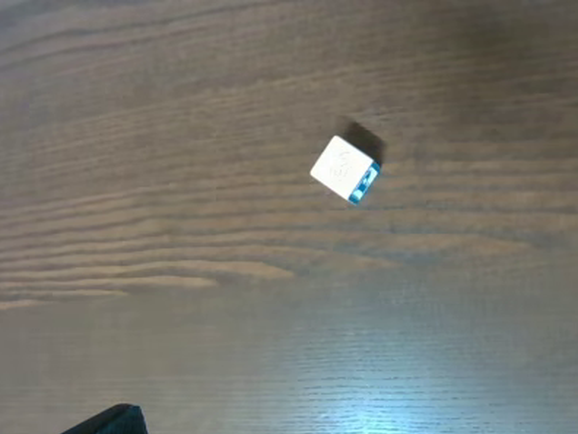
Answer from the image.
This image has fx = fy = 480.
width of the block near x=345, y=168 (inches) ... 1.4
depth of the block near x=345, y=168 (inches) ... 11.7
